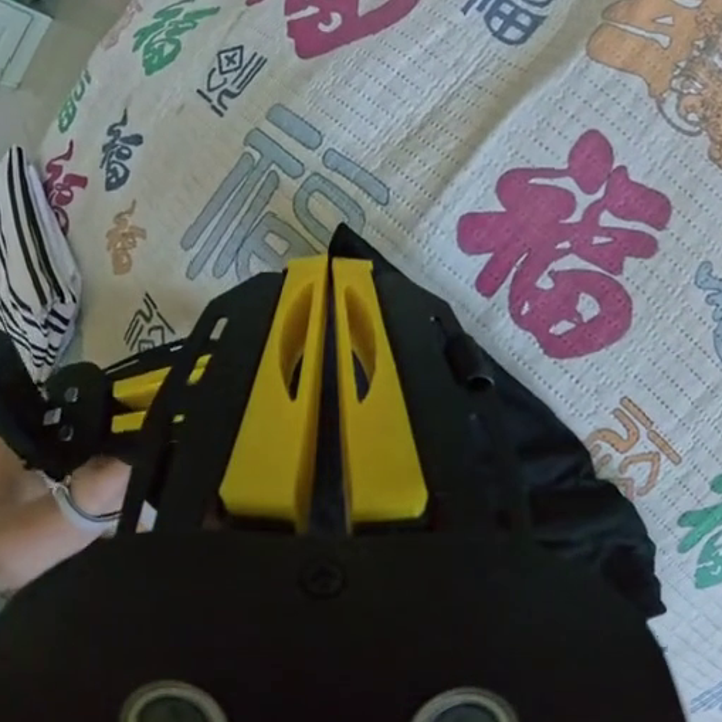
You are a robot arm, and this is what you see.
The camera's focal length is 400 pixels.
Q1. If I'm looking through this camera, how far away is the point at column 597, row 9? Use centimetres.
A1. 15.6 centimetres.

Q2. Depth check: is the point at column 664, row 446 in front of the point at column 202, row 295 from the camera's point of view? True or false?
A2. True.

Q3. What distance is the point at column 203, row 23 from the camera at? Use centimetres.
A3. 24.9 centimetres.

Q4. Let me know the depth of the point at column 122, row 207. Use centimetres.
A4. 30.7 centimetres.

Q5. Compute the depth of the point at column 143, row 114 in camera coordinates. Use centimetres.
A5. 28.2 centimetres.

